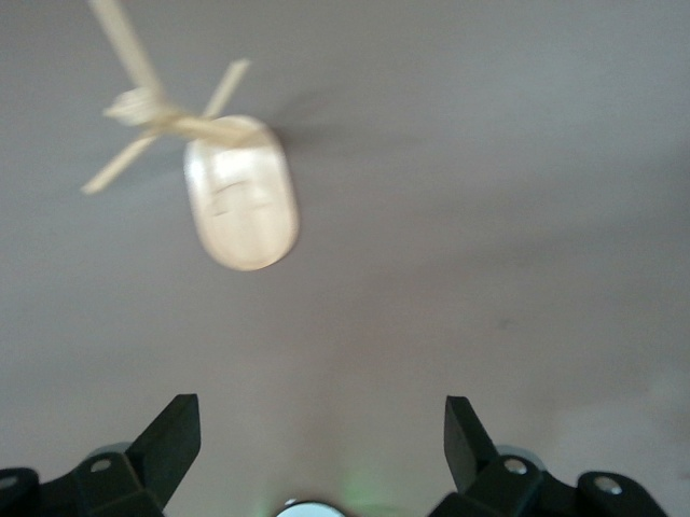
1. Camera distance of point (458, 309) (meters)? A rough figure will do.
That's 0.66 m.
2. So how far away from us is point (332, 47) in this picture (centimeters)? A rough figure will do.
57 cm.
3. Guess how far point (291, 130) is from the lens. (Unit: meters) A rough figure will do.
About 0.59 m from the camera.
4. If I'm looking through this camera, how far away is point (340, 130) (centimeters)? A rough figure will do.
Maybe 60 cm.
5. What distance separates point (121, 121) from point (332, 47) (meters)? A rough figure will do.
approx 0.31 m
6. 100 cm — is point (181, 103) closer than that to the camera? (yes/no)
Yes
